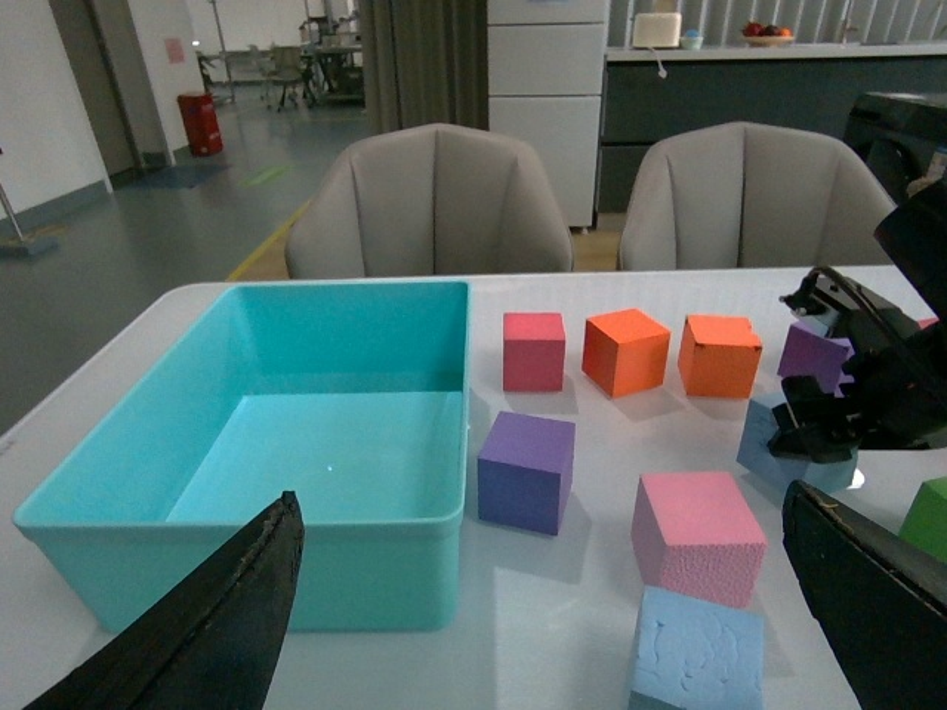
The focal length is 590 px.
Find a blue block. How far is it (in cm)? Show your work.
Pixel: (699, 650)
Edges: (634, 647), (762, 647)
Apparent size = 762 - 634 = 128 px
Real size ≈ 6.0 cm
Depth = focal length · real size / apparent size = 590 · 6.0 / 128 = 27.7 cm
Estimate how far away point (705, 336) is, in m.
0.55
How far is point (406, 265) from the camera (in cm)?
107.1
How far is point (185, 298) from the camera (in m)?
0.82
